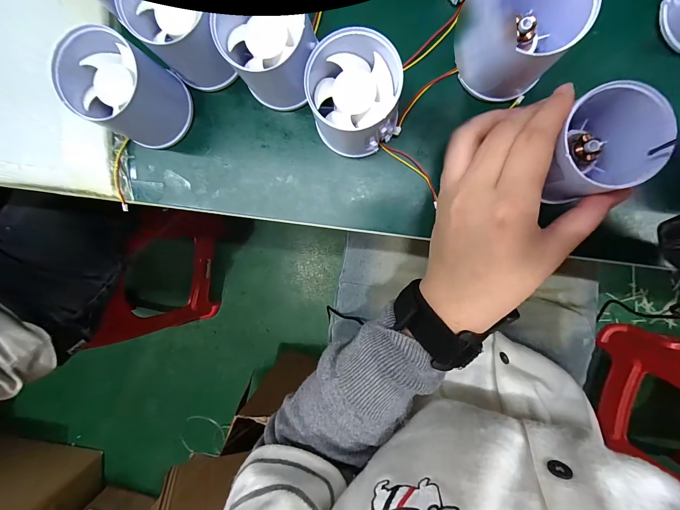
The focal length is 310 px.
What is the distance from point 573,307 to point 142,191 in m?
0.490

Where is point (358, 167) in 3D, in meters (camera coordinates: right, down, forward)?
(0.013, -0.061, 0.212)

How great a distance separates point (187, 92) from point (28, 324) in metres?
0.446

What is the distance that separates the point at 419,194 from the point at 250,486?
22.8 centimetres

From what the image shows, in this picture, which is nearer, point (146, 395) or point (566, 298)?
point (566, 298)

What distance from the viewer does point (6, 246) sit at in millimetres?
422

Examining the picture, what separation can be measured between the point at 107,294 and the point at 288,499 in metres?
0.504

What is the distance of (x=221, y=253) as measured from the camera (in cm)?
90.5

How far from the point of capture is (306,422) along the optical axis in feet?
0.788

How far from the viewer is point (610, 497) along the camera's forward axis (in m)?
0.168

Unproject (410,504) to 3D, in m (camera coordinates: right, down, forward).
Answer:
(0.039, 0.136, 0.167)

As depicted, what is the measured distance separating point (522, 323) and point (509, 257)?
281 millimetres

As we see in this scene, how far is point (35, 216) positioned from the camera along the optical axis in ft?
1.492

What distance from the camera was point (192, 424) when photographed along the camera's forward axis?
3.544ft

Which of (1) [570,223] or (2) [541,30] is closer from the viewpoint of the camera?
(1) [570,223]

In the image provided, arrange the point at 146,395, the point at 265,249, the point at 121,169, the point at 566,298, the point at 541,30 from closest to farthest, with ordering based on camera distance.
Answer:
the point at 541,30 < the point at 121,169 < the point at 566,298 < the point at 265,249 < the point at 146,395

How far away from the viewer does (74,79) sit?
177mm

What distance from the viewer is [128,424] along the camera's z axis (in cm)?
105.8

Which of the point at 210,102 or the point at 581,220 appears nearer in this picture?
the point at 581,220

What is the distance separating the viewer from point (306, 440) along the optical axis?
235mm

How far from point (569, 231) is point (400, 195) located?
0.099 meters

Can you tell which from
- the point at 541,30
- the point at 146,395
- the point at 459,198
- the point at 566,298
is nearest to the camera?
the point at 459,198

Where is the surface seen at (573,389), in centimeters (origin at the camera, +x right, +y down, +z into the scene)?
(25.1, 14.4, 32.8)
